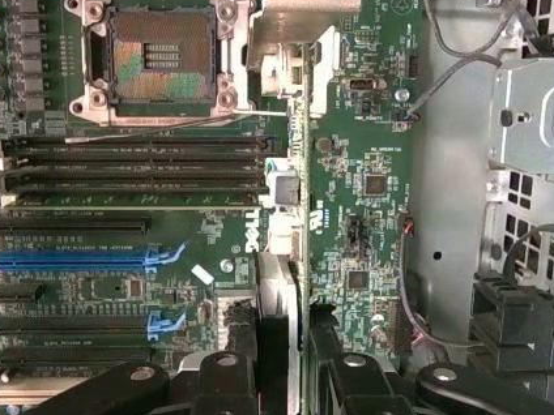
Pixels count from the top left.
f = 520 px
Who's farther from the camera here, the gpu at (x=277, y=377) or point (x=130, y=45)? Point (x=130, y=45)
How far is point (x=171, y=214) from where the picture was taken (centimeters)? About 29.7 centimeters
Which of point (x=229, y=401) and point (x=322, y=171) is at the front, depth-wise? Point (x=229, y=401)
Check: point (x=63, y=124) nearer than 70 centimeters to camera? Yes or no? Yes
How far is it from point (x=130, y=45) over to the gpu at (x=277, y=377) (centimeters)? About 20.4 centimeters
I want to know how far point (x=33, y=311) is from the camera. Measure in centimeters. About 30.4 centimeters
So how far away from us is point (x=433, y=108) in this picture (centimeters)? About 30.9 centimeters
